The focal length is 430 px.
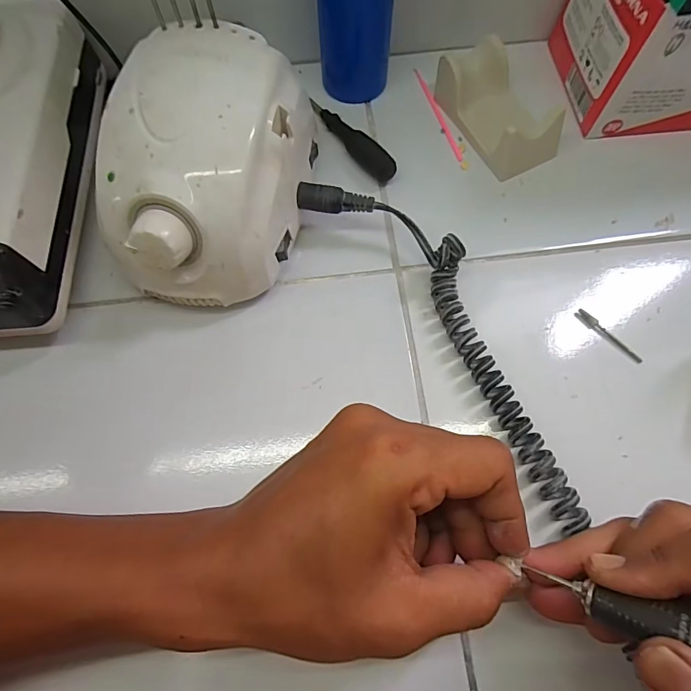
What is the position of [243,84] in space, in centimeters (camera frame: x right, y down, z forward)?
(-5.3, -13.6, 22.2)

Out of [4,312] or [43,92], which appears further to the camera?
[43,92]

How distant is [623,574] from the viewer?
154mm

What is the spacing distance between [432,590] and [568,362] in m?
0.154

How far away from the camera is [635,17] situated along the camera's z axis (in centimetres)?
24.2

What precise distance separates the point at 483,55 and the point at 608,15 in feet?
0.244

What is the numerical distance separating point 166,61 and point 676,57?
11.31 inches

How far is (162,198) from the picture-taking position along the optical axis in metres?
0.208

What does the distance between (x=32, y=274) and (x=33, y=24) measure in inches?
6.37

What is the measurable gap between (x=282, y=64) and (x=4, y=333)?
210 millimetres

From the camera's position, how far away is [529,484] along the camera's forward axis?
0.225 m

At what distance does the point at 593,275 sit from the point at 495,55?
6.66 inches

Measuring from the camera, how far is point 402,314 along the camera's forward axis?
26.3 cm

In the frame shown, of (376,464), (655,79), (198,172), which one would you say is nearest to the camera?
(376,464)

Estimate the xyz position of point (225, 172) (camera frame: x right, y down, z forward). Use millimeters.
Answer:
(-60, -86, 212)

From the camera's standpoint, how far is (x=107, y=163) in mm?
217

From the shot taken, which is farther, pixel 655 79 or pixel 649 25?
pixel 655 79

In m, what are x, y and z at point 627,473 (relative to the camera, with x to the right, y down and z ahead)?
(0.149, 0.067, 0.225)

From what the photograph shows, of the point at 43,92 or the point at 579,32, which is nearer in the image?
the point at 43,92

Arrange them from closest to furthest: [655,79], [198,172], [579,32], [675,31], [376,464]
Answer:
1. [376,464]
2. [198,172]
3. [675,31]
4. [655,79]
5. [579,32]

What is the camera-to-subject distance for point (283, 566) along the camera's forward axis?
15.3 cm

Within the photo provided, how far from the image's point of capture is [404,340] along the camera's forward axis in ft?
0.847

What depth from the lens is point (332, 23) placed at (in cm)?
27.7
